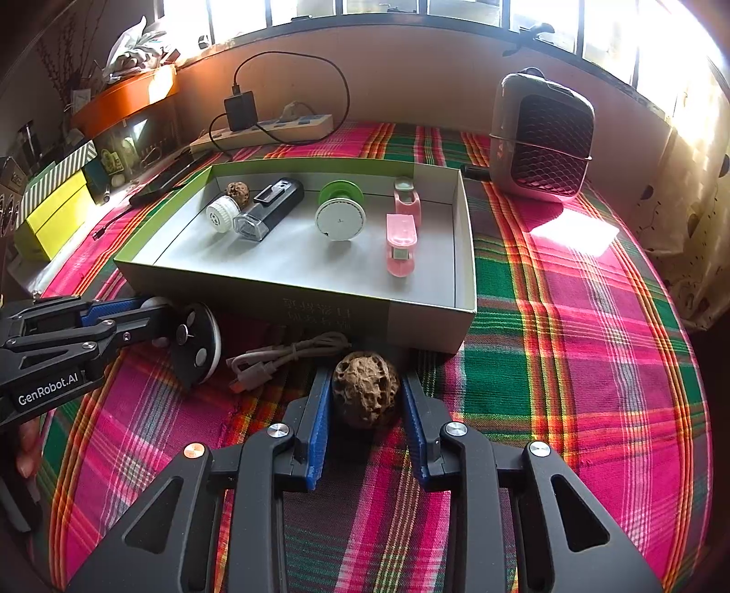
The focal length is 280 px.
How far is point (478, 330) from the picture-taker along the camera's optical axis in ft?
0.480

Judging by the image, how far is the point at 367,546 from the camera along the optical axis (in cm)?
8.2

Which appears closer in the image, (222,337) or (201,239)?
(222,337)

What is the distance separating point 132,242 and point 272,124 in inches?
12.61

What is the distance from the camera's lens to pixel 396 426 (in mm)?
116

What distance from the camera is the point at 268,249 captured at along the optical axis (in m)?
0.192

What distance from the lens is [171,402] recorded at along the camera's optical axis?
0.396 ft

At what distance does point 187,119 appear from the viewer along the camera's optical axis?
44.3 cm

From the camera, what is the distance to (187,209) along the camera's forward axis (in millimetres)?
216

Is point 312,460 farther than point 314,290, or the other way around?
point 314,290

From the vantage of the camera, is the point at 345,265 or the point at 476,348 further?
the point at 345,265

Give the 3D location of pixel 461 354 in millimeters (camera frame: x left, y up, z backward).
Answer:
(-51, -25, -138)

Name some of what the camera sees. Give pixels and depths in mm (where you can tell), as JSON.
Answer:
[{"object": "green-rimmed box", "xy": [429, 319], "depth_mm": 119}, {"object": "black disc", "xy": [196, 340], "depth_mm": 123}, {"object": "coiled white cable", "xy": [283, 358]}, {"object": "plaid cloth", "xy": [570, 319], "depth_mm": 147}, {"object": "small heater", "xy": [541, 142], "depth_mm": 189}, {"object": "brown walnut", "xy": [365, 395], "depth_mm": 101}]

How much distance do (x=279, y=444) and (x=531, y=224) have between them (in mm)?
257

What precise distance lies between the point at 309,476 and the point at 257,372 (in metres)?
0.070

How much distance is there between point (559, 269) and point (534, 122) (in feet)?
0.451

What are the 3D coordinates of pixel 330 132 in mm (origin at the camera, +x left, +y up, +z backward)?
(52, 276, -383)

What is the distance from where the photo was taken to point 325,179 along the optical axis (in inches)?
9.01
